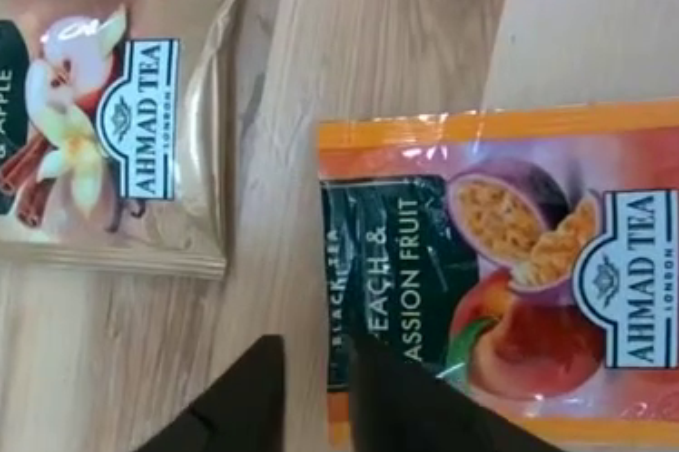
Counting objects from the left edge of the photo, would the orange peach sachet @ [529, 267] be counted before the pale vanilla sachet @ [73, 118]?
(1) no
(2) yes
(1)
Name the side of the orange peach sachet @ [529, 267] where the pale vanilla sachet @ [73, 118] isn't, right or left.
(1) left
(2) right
(2)
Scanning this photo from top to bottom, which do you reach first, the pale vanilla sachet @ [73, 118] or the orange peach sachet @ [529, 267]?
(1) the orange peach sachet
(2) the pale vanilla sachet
(2)
